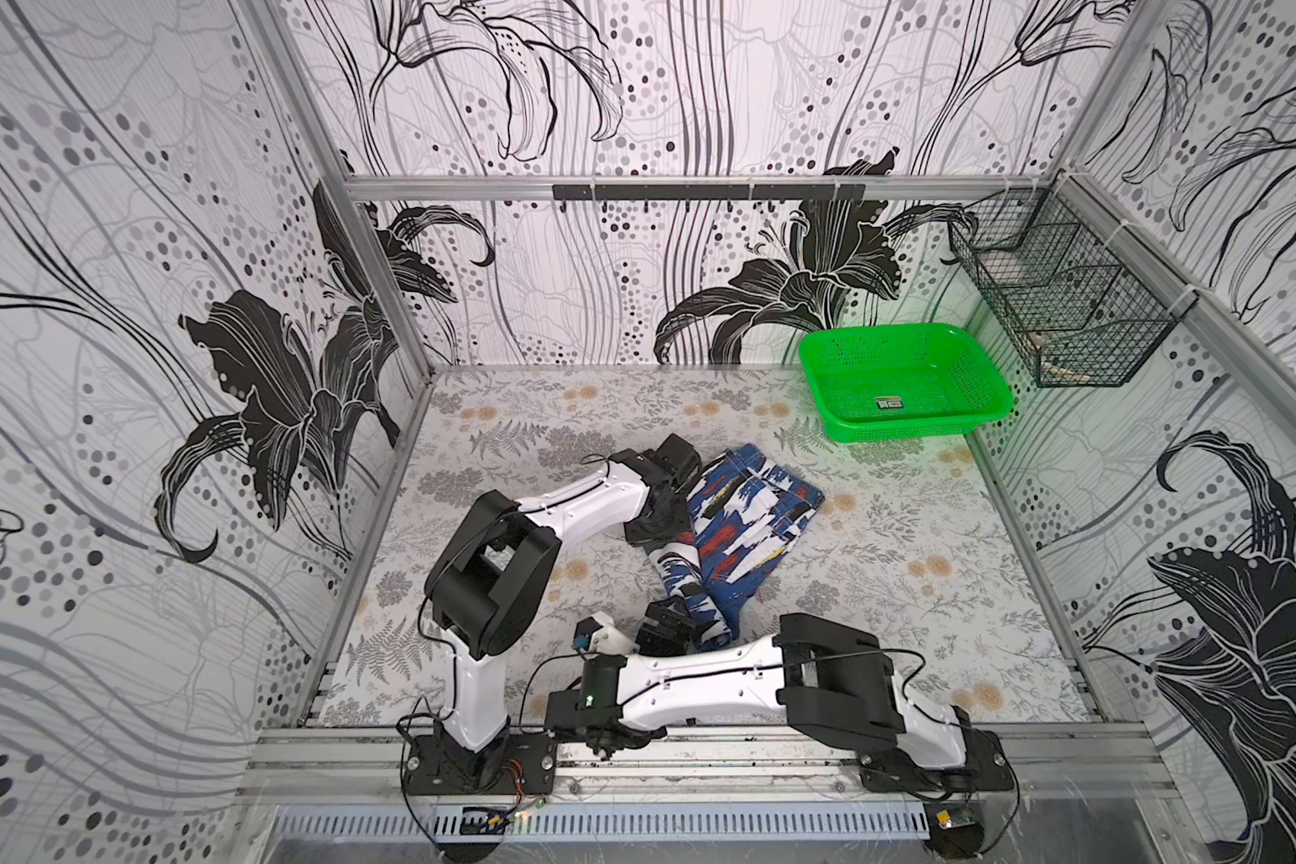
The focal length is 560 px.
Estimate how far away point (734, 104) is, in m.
0.859
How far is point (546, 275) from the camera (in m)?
1.095
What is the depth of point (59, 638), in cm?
52.2
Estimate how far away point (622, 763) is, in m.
0.765
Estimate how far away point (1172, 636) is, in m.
0.738
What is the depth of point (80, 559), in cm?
53.7
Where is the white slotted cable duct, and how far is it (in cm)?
(886, 816), 71.8 cm
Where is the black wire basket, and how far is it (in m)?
(1069, 288), 0.905 m
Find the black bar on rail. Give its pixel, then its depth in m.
(580, 192), 0.931 m
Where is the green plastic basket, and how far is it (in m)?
(869, 383), 1.202 m
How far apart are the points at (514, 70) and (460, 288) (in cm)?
43.0
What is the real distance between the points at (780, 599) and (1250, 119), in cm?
84.6
